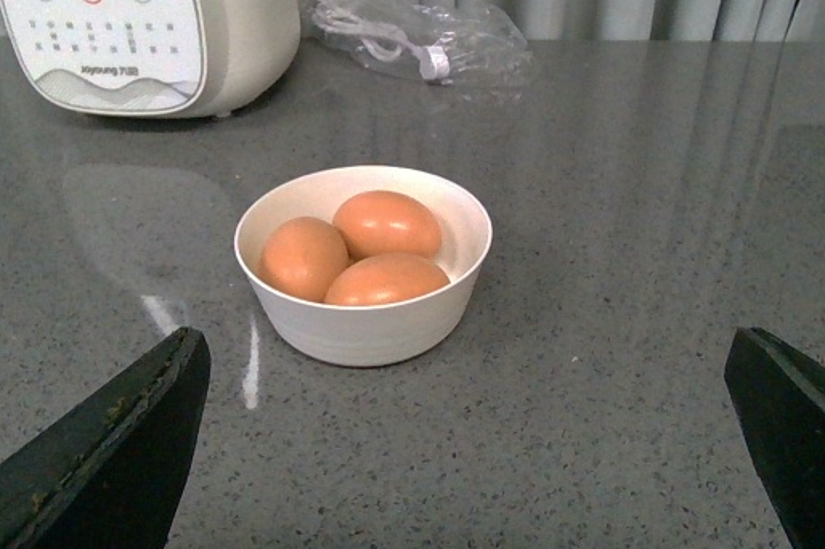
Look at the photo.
will need to grip the white bowl seen at (387, 334), how wide is it
Roughly is fine. Use a full sentence.
The white bowl seen at (387, 334) measures 4 inches across.
